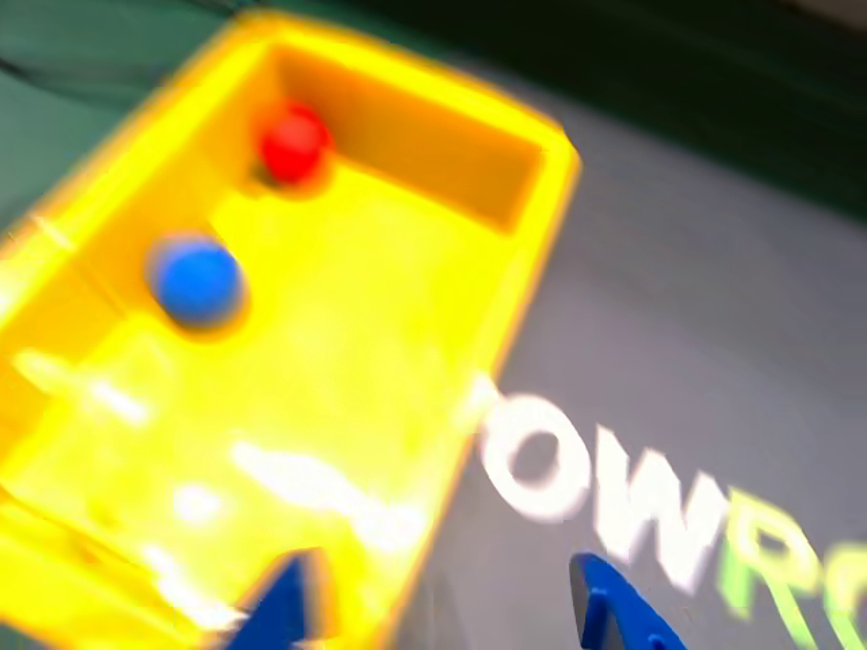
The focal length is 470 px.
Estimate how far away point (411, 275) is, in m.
0.224
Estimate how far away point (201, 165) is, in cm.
19.7
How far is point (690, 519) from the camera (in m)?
0.193
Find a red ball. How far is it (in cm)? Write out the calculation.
Position in the image: (295, 141)
Edges: (270, 172), (319, 120)
Apparent span = sqrt((319 - 270)**2 + (172 - 120)**2) = 71 px
Actual span ~ 3.4 cm
Depth = focal length * actual span / apparent span = 470 * 3.4 / 71 = 22.5 cm
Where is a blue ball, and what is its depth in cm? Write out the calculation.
Position in the image: (197, 283)
Edges: (196, 237), (196, 327)
Apparent span = 327 - 237 = 90 px
Actual span ~ 3.5 cm
Depth = focal length * actual span / apparent span = 470 * 3.5 / 90 = 18.3 cm
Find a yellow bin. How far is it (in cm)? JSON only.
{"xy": [172, 457], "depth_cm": 17.8}
